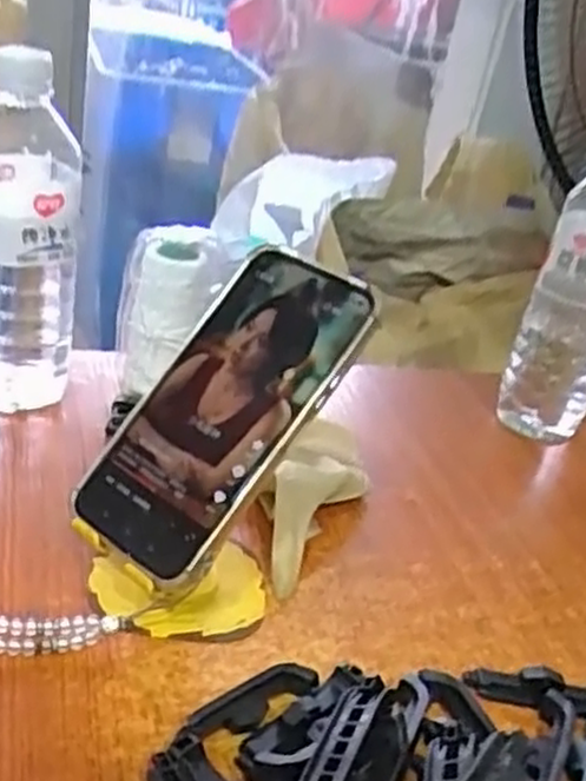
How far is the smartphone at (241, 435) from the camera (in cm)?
42.9
